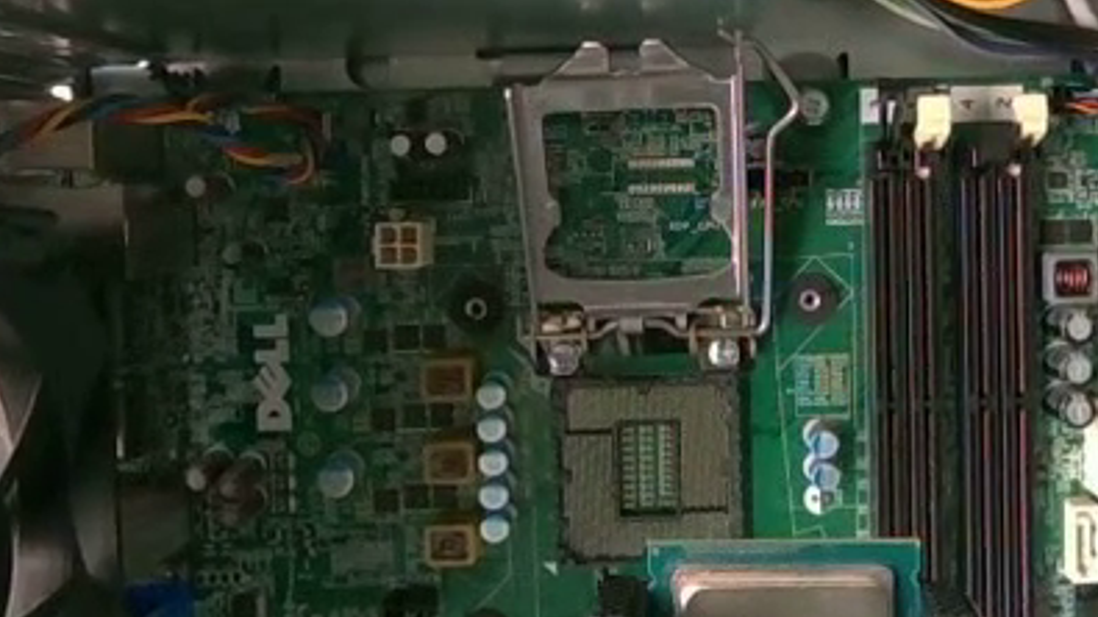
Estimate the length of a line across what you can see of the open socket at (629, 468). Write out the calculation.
Physical span ≈ 4.0 cm
Opposite edges: (563, 472), (743, 462)
Span in the image = √((743 − 563)² + (472 − 462)²) = 180 px
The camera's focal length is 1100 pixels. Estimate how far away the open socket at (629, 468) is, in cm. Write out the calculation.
Distance from the camera = focal length × physical span ÷ span in the image = 1100 × 4.0 ÷ 180 = 24.4 cm
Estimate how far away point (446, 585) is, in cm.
24.6
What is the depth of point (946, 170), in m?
0.242
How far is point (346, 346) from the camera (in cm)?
24.3
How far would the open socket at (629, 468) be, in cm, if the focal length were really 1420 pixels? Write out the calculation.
Distance from the camera = focal length × physical span ÷ span in the image = 1420 × 4.0 ÷ 180 = 31.6 cm
